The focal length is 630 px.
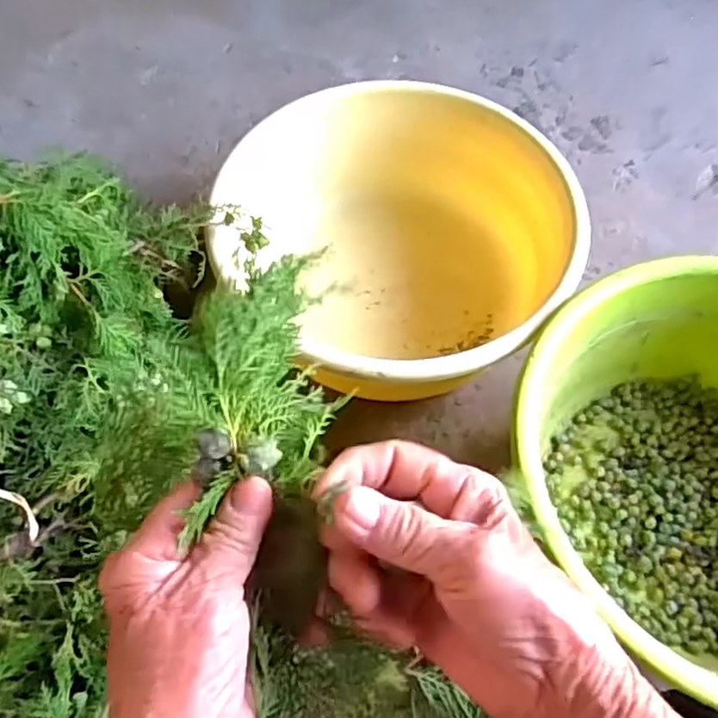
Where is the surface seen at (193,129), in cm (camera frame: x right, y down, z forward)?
(-27.7, -38.4, 105.5)

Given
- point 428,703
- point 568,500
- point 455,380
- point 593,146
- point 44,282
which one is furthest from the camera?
point 593,146

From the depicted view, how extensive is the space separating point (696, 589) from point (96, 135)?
1078mm

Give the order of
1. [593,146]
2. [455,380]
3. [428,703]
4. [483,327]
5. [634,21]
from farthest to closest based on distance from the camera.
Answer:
[634,21], [593,146], [483,327], [455,380], [428,703]

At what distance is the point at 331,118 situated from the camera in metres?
0.852

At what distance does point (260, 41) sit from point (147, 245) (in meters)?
0.669

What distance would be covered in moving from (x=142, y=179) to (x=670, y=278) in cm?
81.4

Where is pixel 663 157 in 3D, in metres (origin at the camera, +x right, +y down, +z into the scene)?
(0.498, -0.330, 1.031)

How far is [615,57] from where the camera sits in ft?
3.758

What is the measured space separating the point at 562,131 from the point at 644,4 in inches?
15.32

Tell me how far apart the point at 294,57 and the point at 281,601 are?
1.072m

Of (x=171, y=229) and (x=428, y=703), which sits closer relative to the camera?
(x=428, y=703)

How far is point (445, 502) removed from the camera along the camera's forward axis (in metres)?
0.264

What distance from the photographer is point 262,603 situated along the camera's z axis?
268 mm

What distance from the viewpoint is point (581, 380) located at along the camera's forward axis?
0.777 metres

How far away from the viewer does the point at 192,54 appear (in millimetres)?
1149

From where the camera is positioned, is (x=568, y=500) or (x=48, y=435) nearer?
(x=48, y=435)

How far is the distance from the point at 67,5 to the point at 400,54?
647 mm

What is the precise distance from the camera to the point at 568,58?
114.5 cm

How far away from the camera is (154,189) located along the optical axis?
3.471 feet

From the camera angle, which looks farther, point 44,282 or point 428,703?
point 44,282

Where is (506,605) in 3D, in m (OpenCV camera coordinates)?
(0.053, 0.088, 0.225)

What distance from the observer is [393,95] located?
2.802 ft
